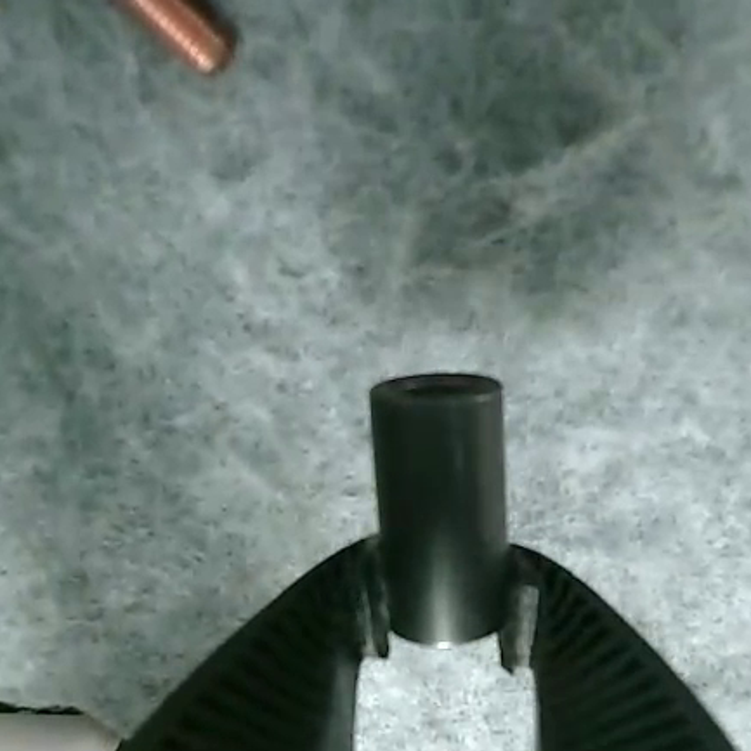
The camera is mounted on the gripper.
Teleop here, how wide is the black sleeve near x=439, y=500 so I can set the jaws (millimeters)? approx. 18 millimeters
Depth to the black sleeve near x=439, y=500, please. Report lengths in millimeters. approx. 109 millimeters
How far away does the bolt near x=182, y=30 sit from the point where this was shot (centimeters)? approx. 13 centimeters
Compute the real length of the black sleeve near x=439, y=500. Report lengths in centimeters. approx. 4 centimeters
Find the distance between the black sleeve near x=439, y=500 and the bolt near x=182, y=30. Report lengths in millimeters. approx. 91 millimeters
